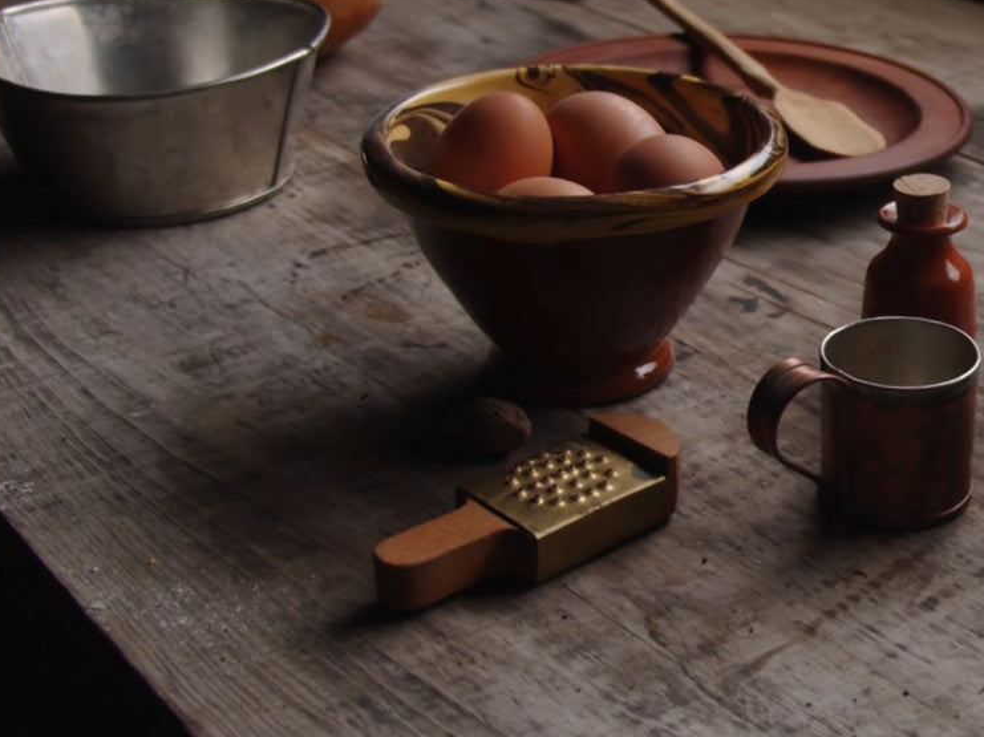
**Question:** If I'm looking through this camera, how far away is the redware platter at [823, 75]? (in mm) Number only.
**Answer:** 1326

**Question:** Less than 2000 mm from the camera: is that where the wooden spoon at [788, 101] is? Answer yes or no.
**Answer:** yes

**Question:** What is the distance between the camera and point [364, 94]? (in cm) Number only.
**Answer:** 136.3

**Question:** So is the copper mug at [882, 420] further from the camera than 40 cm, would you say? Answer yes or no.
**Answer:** yes

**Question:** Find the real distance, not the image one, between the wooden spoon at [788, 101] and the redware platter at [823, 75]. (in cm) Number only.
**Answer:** 9.3

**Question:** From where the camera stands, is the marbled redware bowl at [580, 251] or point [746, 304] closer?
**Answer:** marbled redware bowl at [580, 251]

